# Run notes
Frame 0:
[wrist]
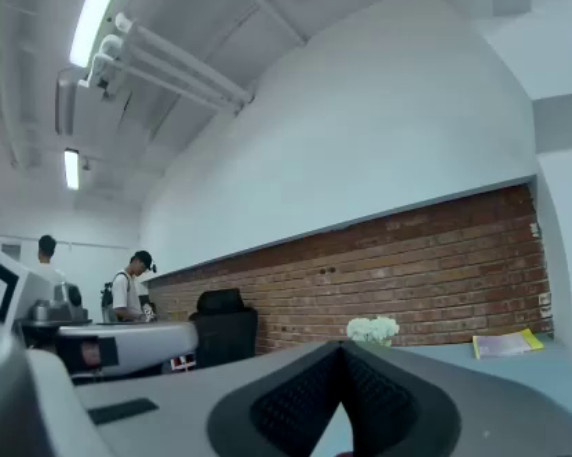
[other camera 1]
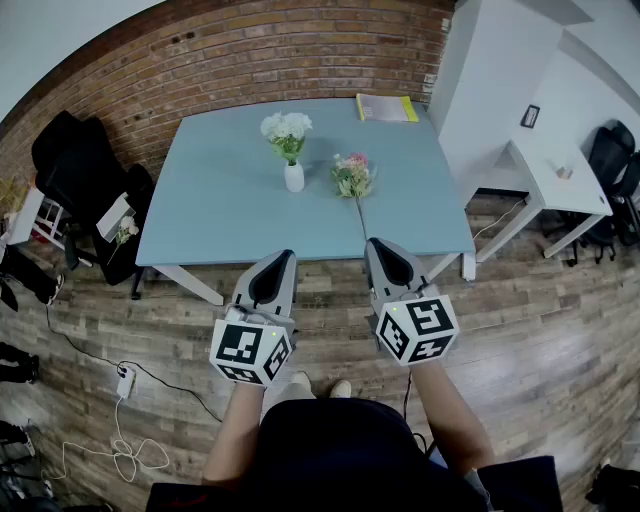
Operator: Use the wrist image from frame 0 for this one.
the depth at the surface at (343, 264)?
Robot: Around 1.117 m.
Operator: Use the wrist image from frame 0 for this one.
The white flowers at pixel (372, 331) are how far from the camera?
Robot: Around 0.437 m.
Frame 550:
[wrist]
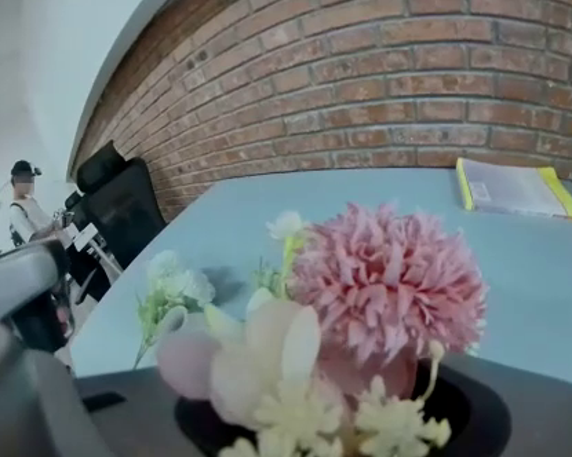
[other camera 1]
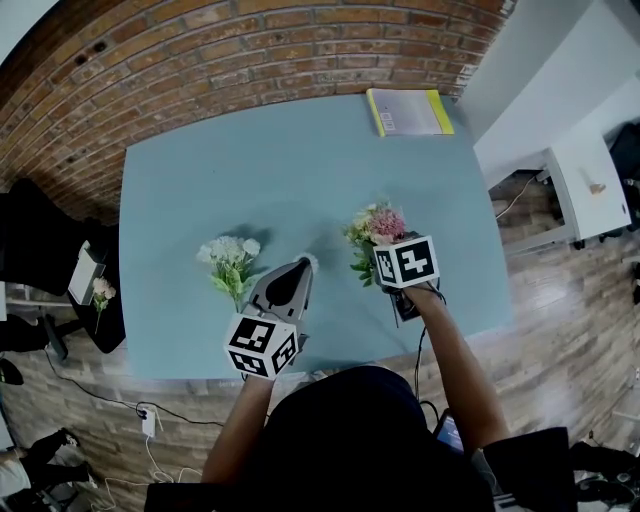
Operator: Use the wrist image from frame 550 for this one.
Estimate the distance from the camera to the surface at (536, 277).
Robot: Around 0.148 m.
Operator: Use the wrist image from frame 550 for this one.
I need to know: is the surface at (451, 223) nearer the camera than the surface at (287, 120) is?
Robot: Yep.
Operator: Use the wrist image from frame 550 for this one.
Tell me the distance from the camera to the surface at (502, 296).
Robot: Around 0.162 m.
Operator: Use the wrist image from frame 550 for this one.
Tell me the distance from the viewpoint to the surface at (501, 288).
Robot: Around 0.170 m.
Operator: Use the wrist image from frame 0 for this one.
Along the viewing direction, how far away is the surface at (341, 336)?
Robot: Around 1.064 m.
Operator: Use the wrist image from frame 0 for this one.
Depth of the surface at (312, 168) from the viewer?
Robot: Around 1.204 m.
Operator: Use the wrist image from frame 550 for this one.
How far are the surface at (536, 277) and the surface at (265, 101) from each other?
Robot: Around 0.737 m.
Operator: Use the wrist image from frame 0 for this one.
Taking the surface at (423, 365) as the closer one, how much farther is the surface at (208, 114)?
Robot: Around 2.419 m.
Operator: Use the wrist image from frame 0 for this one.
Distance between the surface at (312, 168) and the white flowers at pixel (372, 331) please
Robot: Around 0.979 m.
